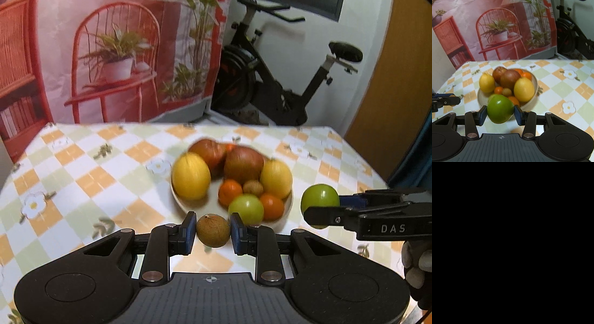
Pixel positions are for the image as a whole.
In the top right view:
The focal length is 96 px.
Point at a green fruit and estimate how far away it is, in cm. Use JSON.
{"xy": [500, 109], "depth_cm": 12.3}
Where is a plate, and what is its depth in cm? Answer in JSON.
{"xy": [534, 96], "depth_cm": 23.8}
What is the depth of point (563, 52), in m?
1.089
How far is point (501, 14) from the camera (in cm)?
70.0
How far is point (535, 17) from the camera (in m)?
0.784
